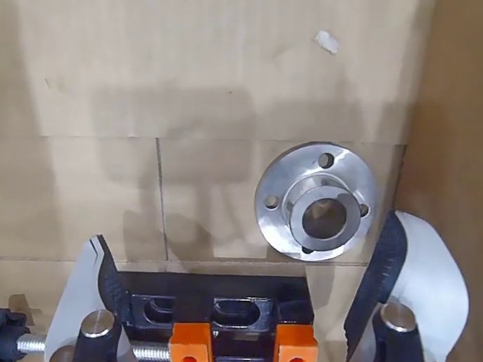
the shiny round metal flange at (317, 194) est. width: 2.3 inches.
